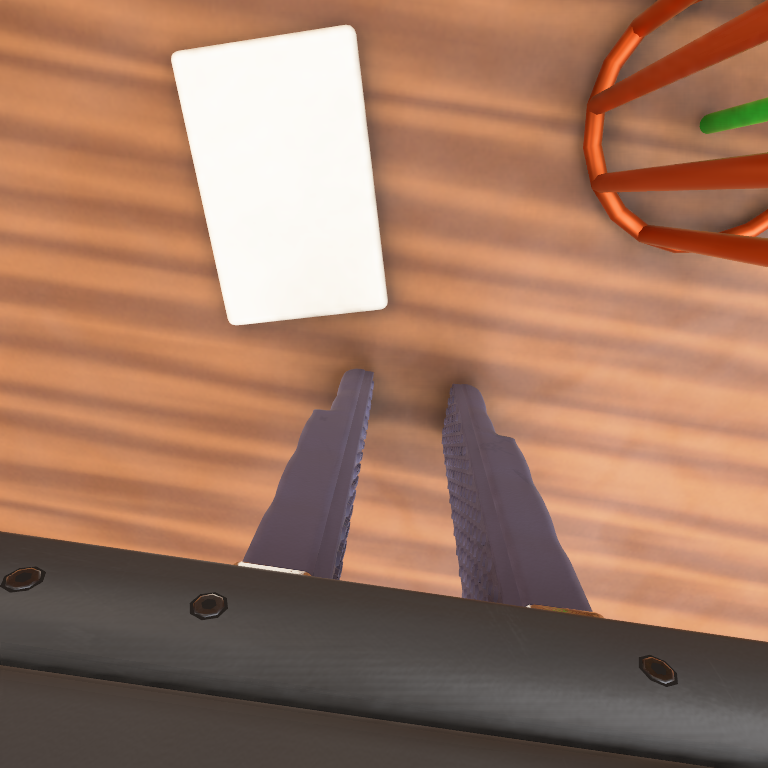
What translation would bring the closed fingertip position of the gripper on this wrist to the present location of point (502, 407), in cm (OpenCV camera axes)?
(3.7, 0.1, 0.0)

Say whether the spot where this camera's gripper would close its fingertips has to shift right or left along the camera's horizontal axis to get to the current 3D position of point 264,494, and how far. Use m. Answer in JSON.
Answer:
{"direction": "left", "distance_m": 0.060}

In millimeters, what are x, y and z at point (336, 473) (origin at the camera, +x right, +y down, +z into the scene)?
(-11, 21, 125)

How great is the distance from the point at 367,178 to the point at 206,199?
0.183ft

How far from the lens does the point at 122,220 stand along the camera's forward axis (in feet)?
0.63

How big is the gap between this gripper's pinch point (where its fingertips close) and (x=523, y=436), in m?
0.05

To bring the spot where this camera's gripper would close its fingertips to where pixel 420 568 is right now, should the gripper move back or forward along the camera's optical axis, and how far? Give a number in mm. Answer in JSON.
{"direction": "forward", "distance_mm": 27}

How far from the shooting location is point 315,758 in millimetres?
51

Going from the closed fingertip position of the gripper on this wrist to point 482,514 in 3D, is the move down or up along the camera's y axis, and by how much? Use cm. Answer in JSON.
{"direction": "down", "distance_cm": 2.1}

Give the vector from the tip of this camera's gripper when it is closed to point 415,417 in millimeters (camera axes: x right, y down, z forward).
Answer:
(3, 5, 4)

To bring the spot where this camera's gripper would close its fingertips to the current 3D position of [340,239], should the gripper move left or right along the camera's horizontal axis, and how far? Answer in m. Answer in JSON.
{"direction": "left", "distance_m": 0.025}

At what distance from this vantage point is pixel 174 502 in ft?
0.75

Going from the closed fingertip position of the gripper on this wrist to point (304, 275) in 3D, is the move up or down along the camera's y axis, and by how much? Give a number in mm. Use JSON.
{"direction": "up", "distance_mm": 47}

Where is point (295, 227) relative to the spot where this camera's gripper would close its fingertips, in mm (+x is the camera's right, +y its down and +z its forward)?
(-40, -62, -24)

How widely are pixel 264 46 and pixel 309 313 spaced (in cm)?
8.5

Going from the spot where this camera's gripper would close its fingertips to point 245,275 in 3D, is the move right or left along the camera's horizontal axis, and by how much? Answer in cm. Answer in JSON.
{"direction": "left", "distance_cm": 5.9}

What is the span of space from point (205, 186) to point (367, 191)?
0.181 feet

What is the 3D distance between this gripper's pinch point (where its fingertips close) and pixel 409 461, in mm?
25

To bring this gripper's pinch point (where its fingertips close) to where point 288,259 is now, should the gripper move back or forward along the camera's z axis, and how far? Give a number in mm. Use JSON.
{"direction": "back", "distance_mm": 21}

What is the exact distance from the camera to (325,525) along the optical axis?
4.21 inches
